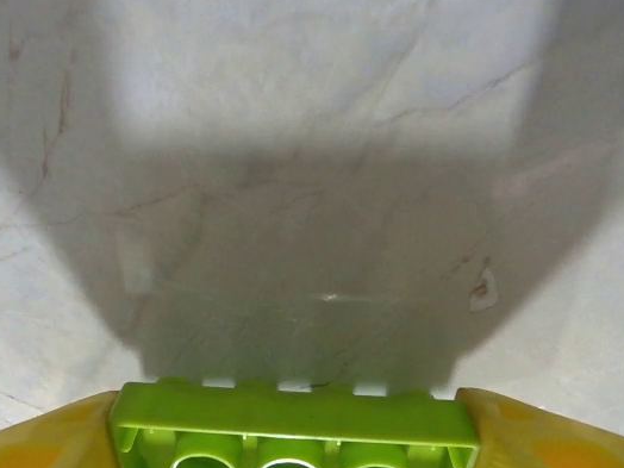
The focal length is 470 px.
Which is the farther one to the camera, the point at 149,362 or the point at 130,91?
the point at 149,362

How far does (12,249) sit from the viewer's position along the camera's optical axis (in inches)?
3.28

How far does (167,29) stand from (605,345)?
10.0 cm

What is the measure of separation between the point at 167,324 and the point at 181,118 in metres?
0.041

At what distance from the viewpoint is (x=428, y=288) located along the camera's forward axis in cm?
8.9

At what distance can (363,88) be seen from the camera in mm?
73

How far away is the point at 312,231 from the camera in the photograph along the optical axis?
0.273 ft

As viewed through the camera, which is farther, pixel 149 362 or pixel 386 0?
pixel 149 362

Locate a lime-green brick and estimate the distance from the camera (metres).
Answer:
(293,415), 0.081 metres

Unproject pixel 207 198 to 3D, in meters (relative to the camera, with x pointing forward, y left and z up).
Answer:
(0.080, 0.018, 0.006)

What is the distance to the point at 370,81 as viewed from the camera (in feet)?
0.237

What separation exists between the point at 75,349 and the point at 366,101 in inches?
2.97

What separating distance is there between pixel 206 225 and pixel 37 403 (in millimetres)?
61

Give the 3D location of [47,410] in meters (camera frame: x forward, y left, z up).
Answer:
(0.101, 0.060, -0.040)

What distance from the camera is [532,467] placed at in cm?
6.7

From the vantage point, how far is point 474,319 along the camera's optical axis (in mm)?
92

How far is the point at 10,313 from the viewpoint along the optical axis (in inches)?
3.53
